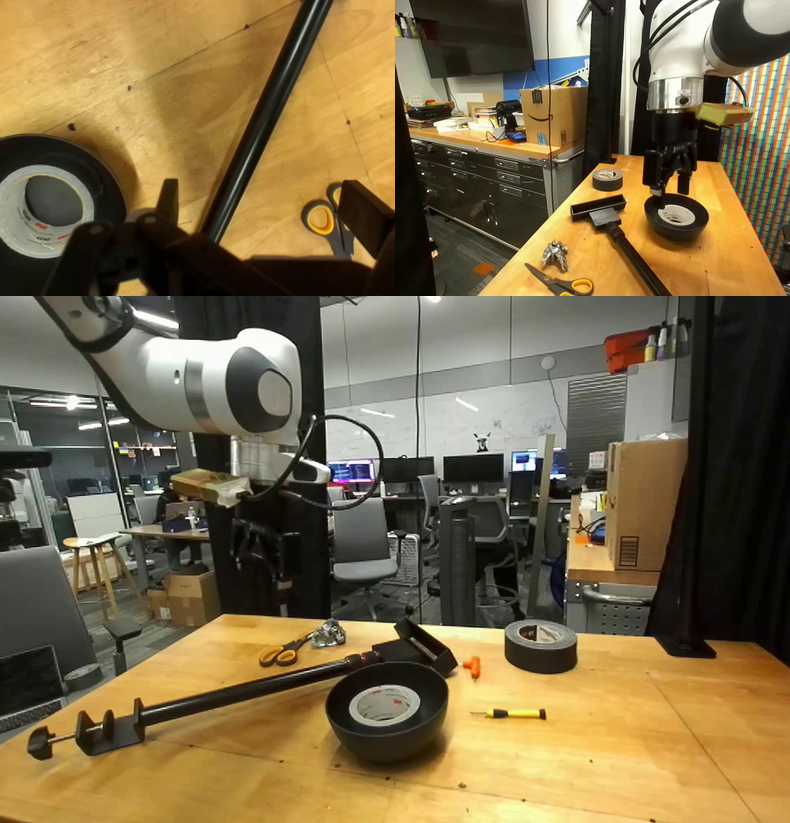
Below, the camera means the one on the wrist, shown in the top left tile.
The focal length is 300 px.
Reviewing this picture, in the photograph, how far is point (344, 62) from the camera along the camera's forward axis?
1.144ft

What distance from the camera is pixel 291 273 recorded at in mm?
89

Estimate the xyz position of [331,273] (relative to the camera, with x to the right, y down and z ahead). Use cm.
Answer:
(4.0, 3.7, 8.9)

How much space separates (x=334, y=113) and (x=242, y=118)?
0.112 m

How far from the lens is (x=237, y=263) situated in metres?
0.085

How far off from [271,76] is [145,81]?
136 mm

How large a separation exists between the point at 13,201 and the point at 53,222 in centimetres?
5.4

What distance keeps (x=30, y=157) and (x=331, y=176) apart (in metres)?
0.353

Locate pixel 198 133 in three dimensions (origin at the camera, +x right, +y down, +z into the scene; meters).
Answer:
(0.001, -0.017, 0.352)

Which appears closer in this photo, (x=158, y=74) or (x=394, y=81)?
(x=158, y=74)

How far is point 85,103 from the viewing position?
33.4 centimetres

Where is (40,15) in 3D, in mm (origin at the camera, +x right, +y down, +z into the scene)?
(-160, -136, 312)

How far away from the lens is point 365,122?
36.6 centimetres

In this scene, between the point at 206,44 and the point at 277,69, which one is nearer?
the point at 277,69

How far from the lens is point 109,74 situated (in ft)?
1.081

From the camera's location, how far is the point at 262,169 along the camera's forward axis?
0.368 meters

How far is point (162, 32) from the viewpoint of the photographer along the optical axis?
325mm

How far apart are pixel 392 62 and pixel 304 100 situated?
0.114m

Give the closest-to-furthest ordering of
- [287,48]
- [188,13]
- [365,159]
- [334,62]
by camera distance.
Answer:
1. [287,48]
2. [188,13]
3. [334,62]
4. [365,159]

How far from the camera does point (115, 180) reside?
0.300 metres

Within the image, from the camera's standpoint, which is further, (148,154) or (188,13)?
(148,154)

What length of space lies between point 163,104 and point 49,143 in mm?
123

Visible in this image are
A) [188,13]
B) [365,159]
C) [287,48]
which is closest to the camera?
[287,48]
